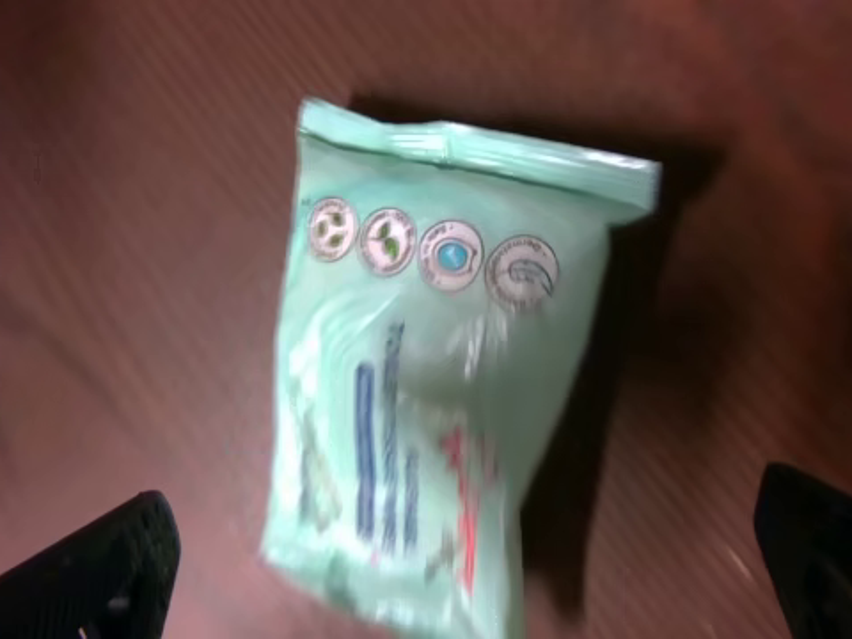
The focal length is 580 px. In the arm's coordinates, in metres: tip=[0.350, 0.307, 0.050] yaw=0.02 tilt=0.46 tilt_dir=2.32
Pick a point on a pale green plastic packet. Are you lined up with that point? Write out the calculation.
Pale green plastic packet: pixel (453, 213)
Going straight down, the gripper lands at: (483, 483)
Offset right in the picture: about -0.007 m
Offset up in the picture: about 0.053 m
Picture right, in the arm's axes = (cos(yaw), sin(yaw)) = (cos(0.02), sin(0.02)) = (1.000, 0.020)
Picture up, in the arm's axes = (-sin(yaw), cos(yaw)) = (-0.020, 1.000)
Move = offset right * picture right + offset up * picture up = -0.007 * (1.000, 0.020) + 0.053 * (-0.020, 1.000) = (-0.008, 0.053) m
Goal = tip + move = (0.350, 0.307) + (-0.008, 0.053) = (0.342, 0.360) m
Length of the move = sqrt((-0.008)^2 + 0.053^2) = 0.054 m
Lined up (within 0.02 m)? 0.054 >= 0.02, so no
